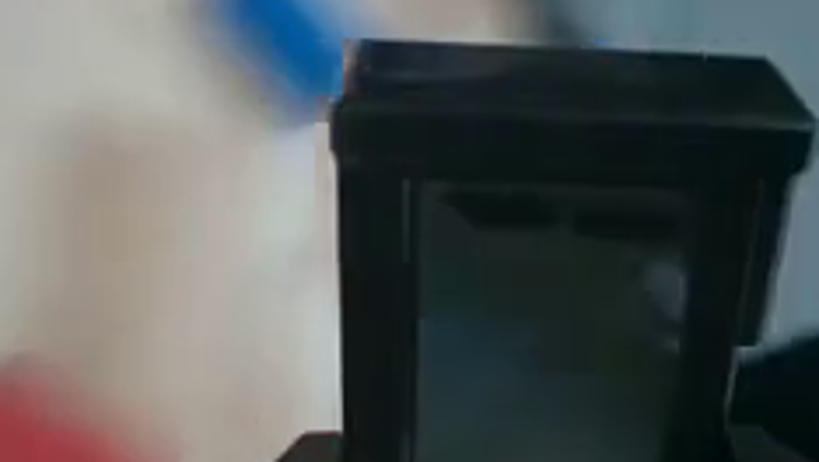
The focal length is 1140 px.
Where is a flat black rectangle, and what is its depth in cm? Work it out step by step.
Location: (558, 404)
Edges: (343, 379), (728, 396)
Apparent size = sqrt((728 - 343)**2 + (396 - 379)**2) = 385 px
Real size ~ 3.2 cm
Depth = focal length * real size / apparent size = 1140 * 3.2 / 385 = 9.5 cm
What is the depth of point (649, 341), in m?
0.092
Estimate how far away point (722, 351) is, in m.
0.093
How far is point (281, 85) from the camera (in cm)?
42.9
